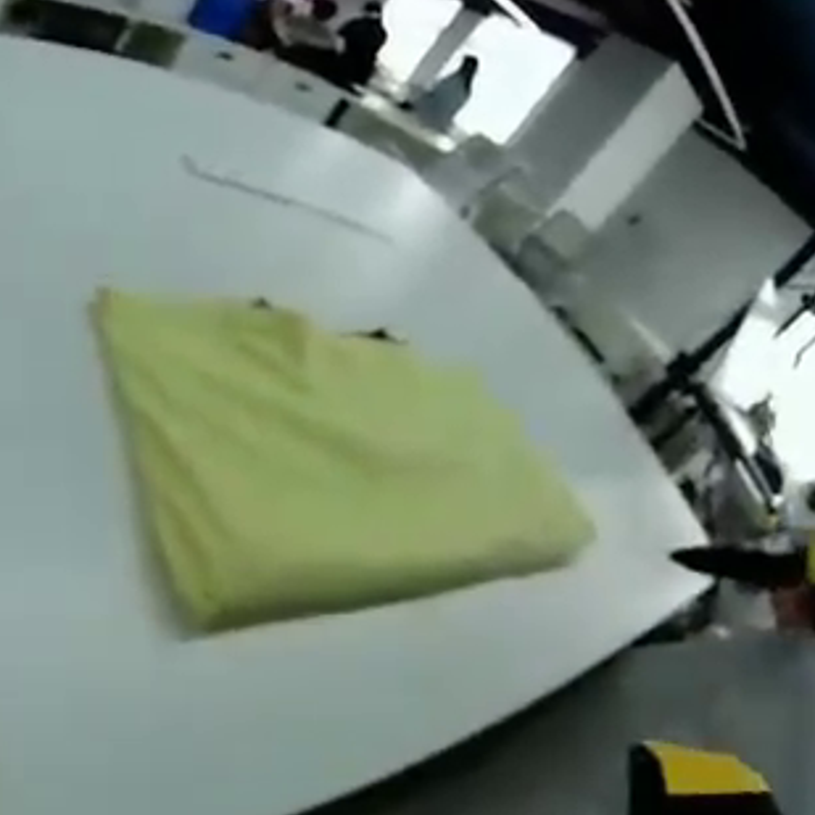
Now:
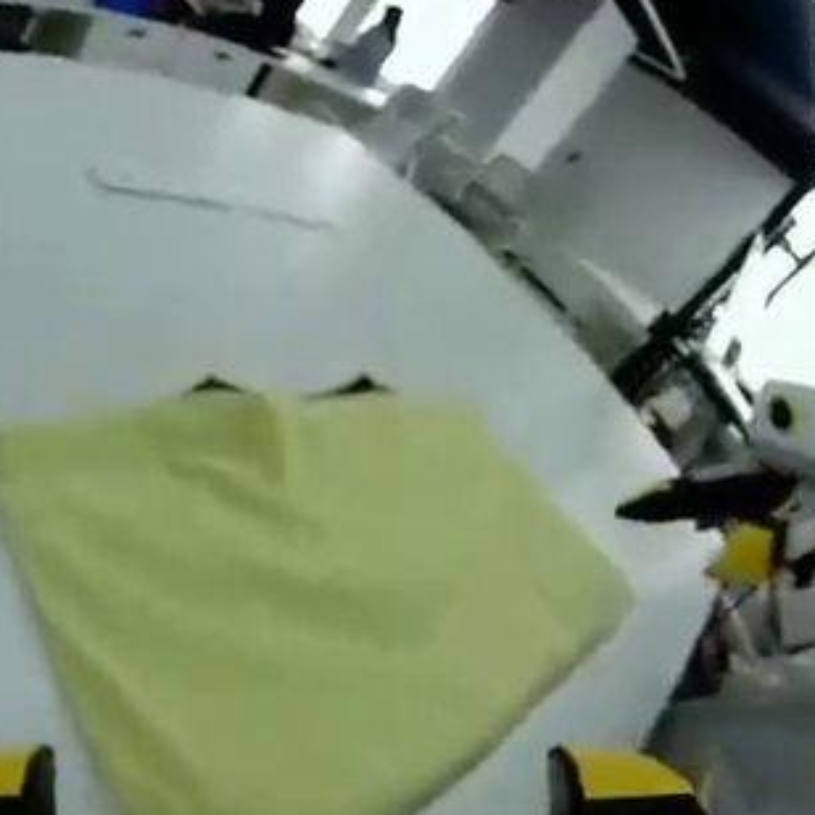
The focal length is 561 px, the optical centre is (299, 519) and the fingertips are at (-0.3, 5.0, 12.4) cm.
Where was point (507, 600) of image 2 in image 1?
[478, 490]
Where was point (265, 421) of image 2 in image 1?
[298, 331]
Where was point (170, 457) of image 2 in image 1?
[229, 335]
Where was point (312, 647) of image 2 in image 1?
[317, 463]
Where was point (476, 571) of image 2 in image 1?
[454, 465]
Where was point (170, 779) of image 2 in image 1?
[201, 505]
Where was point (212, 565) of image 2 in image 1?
[249, 398]
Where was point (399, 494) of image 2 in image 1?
[398, 403]
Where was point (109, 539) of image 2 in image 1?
[180, 366]
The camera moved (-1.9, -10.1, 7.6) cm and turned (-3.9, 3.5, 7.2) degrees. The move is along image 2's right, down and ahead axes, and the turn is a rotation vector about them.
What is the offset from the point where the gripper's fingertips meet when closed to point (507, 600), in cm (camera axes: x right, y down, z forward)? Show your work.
In image 1: (478, 490)
Lens distortion: small
With the camera's turn undone = (478, 490) rotated by (3.9, -3.5, -7.2) degrees = (435, 433)
Parallax in y = 433 - 600 = -167 px
Pixels from centre = 433 - 519 = -86 px
Depth = (focal length * move down - pixels from centre * move ahead) / parallax = (561 * (-10.1) - (-86) * 7.6) / (-167) = (-5666.1 - (-653.6)) / (-167) = -5012.5 / (-167) = 30.0 cm
Right of the camera: about 11.9 cm
Down from the camera: about 4.6 cm
Offset = (right, down, depth) - fingertips = (11.9, 4.6, 30.0) - (-0.3, 5.0, 12.4) = (12.2, -0.4, 17.6) cm
Would closing now pinch that exact spot? no
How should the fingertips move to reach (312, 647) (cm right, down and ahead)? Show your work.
In image 1: (317, 463)
Lens distortion: small
With the camera's turn undone = (317, 463) rotated by (3.9, -3.5, -7.2) degrees = (273, 424)
Parallax in y = 424 - 647 = -223 px
Pixels from centre = 424 - 519 = -95 px
Depth = (focal length * move down - pixels from centre * move ahead) / parallax = (561 * (-10.1) - (-95) * 7.6) / (-223) = (-5666.1 - (-722)) / (-223) = -4944.1 / (-223) = 22.2 cm
Right of the camera = (x - centre x) * depth / focal length = (312 - 299) * 22.2 / 561 = 0.5 cm
Down from the camera = (y - centre y) * depth / focal length = (647 - 519) * 22.2 / 561 = 5.1 cm
Offset = (right, down, depth) - fingertips = (0.5, 5.1, 22.2) - (-0.3, 5.0, 12.4) = (0.8, 0.1, 9.8) cm
Would closing now pinch that exact spot? no
